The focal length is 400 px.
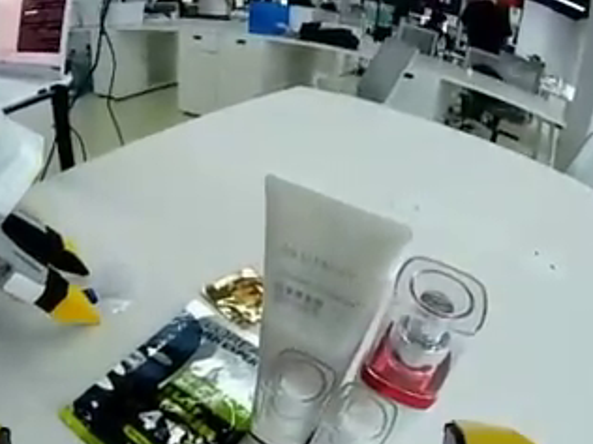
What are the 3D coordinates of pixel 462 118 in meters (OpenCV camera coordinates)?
(1.552, -0.958, 3.366)

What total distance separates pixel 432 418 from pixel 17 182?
13.86 inches

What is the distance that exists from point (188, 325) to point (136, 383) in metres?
0.073

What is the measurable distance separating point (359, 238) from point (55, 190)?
503mm

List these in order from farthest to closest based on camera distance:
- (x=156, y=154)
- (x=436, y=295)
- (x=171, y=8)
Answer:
(x=171, y=8) > (x=156, y=154) > (x=436, y=295)

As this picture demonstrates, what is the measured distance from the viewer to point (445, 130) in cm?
99.0

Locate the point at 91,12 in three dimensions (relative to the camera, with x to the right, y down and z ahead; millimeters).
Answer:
(-1866, -2101, 3079)

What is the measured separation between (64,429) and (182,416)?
8.7 centimetres

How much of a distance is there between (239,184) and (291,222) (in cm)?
41.2

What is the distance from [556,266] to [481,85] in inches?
82.49

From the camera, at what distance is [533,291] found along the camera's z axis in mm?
436

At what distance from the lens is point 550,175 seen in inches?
34.18

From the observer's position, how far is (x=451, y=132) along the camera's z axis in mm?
995

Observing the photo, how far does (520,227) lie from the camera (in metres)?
0.576

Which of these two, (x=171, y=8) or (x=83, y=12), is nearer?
(x=83, y=12)

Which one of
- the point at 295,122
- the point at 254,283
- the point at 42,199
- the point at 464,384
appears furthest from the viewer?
the point at 295,122

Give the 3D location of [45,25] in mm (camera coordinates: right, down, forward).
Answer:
(-402, -349, 514)

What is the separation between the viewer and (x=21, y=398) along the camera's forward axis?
0.224m

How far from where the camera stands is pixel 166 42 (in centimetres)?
345.5

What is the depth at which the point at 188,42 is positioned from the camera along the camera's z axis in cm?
270.6

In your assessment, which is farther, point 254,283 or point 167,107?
point 167,107

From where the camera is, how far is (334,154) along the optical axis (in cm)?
70.7
